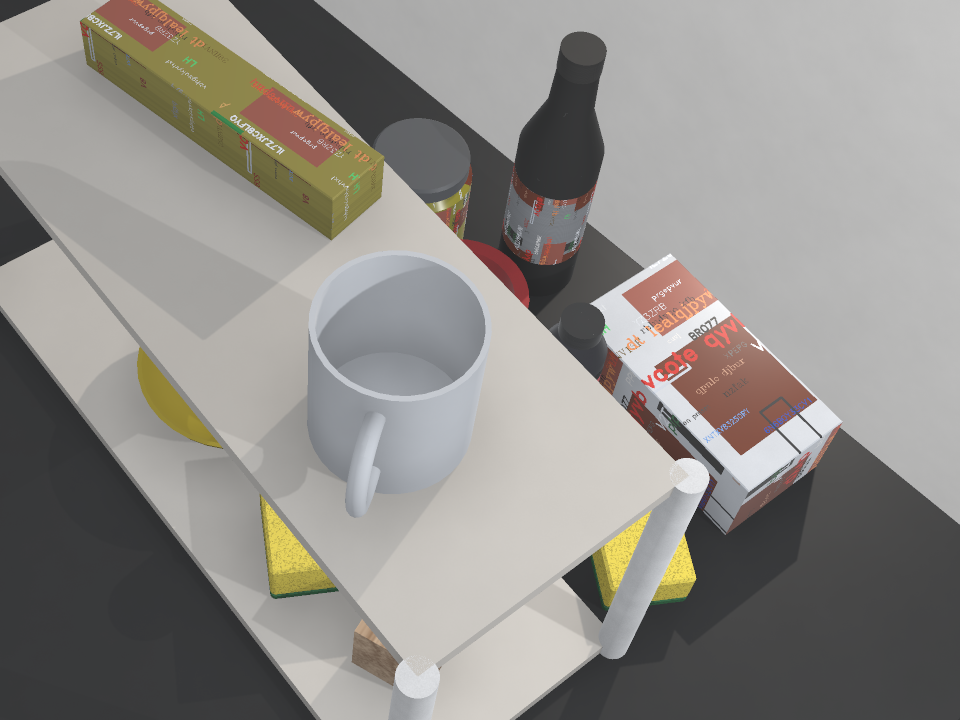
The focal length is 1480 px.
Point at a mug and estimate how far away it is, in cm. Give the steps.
Pixel: (394, 351)
Opposite edges: (397, 493), (401, 251)
Apparent size = sqrt((401 - 397)^2 + (493 - 251)^2) = 242 px
Real size ≈ 12.3 cm
Depth = focal length * real size / apparent size = 1480 * 12.3 / 242 = 75.2 cm
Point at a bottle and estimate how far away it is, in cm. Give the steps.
Pixel: (557, 171)
Opposite edges: (516, 155), (599, 171)
Apparent size = sqrt((599 - 516)^2 + (171 - 155)^2) = 85 px
Real size ≈ 5.8 cm
Depth = focal length * real size / apparent size = 1480 * 5.8 / 85 = 101.0 cm
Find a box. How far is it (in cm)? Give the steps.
Pixel: (235, 112)
Opposite edges: (96, 10), (369, 206)
Apparent size = sqrt((369 - 96)^2 + (206 - 10)^2) = 336 px
Real size ≈ 20.1 cm
Depth = focal length * real size / apparent size = 1480 * 20.1 / 336 = 88.5 cm
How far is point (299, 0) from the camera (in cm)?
126.9
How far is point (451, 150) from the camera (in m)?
1.067
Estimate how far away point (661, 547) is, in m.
0.832
